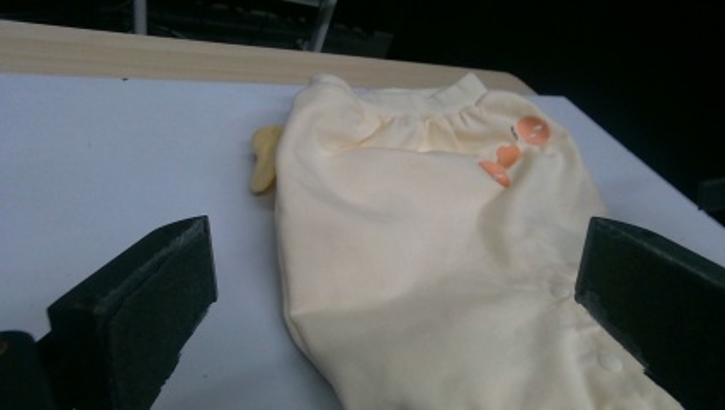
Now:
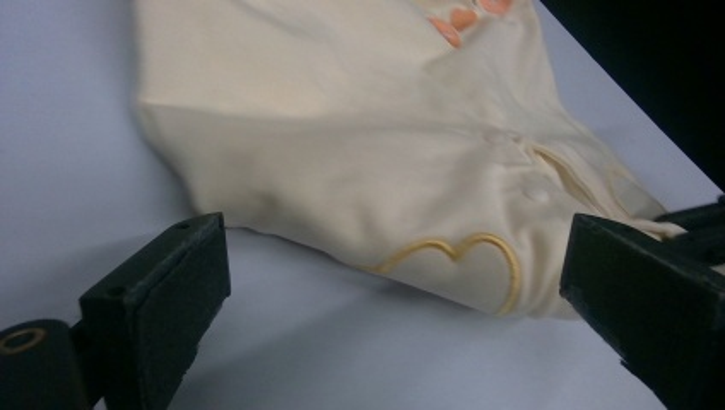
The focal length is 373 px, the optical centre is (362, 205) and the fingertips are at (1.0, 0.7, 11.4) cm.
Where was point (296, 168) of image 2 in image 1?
[412, 369]
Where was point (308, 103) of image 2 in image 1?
[401, 281]
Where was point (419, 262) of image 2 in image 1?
out of view
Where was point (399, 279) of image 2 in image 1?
out of view
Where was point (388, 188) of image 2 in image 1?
[488, 381]
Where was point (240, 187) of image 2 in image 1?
[379, 399]
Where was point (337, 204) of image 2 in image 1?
[453, 405]
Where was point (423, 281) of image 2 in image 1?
out of view
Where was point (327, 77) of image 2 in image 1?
[411, 251]
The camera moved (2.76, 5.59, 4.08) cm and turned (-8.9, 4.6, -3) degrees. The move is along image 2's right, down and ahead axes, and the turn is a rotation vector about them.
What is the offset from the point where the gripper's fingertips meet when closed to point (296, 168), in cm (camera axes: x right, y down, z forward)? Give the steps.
Same point in image 1: (412, 369)
Lens distortion: small
Corrected for the turn = (412, 369) rotated by (8.9, -4.6, 3) degrees = (373, 304)
Shift in y = 304 − 168 = 136 px
Pixels from centre = 304 − 205 = 99 px
Depth = (focal length × move down − pixels from centre × move ahead) / shift = (373 × 5.59 − 99 × 4.08) / 136 = (2085.07 − 403.92) / 136 = 1681.15 / 136 = 12.4 cm
Right of the camera = (x − centre x) × depth / focal length = (296 − 362) × 12.4 / 373 = -2.2 cm
Down from the camera = (y − centre y) × depth / focal length = (168 − 205) × 12.4 / 373 = -1.2 cm
From the fingertips = (right, down, depth) − fingertips = (-2.2, -1.2, 12.4) − (1.0, 0.7, 11.4) = (-3.2, -1.9, 1.0) cm
Is that point where the fingertips would close? no
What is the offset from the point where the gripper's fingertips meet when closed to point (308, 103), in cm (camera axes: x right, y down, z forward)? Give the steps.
Same point in image 1: (401, 281)
Lens distortion: small
Corrected for the turn = (401, 281) rotated by (8.9, -4.6, 3) degrees = (368, 223)
Shift in y = 223 − 103 = 120 px
Pixels from centre = 223 − 205 = 18 px
Depth = (focal length × move down − pixels from centre × move ahead) / shift = (373 × 5.59 − 18 × 4.08) / 120 = (2085.07 − 73.44) / 120 = 2011.63 / 120 = 16.8 cm
Right of the camera = (x − centre x) × depth / focal length = (308 − 362) × 16.8 / 373 = -2.4 cm
Down from the camera = (y − centre y) × depth / focal length = (103 − 205) × 16.8 / 373 = -4.6 cm
From the fingertips = (right, down, depth) − fingertips = (-2.4, -4.6, 16.8) − (1.0, 0.7, 11.4) = (-3.4, -5.3, 5.4) cm
Is that point where the fingertips would close? no
